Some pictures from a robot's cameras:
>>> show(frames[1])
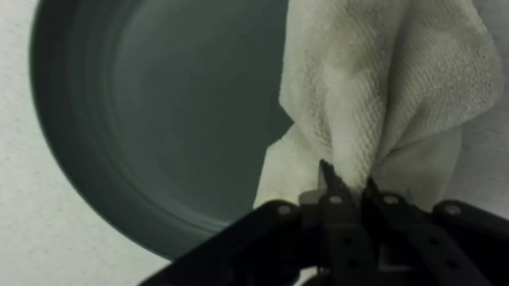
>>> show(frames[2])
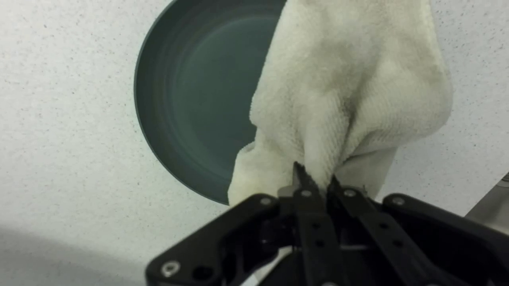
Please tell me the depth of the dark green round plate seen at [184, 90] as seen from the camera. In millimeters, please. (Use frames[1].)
252
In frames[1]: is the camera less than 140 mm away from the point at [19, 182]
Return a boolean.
False
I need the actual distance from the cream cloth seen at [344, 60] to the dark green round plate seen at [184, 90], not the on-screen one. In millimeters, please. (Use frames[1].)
132
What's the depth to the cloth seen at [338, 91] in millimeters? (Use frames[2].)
152
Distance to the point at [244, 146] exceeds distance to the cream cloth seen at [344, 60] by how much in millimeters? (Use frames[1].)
113
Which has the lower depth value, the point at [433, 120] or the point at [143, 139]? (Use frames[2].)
point at [433, 120]
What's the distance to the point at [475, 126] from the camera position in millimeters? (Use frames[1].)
233
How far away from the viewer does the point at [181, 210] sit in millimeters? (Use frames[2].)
403
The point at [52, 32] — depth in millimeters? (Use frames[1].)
209
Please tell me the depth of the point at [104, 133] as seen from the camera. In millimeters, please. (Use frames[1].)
259
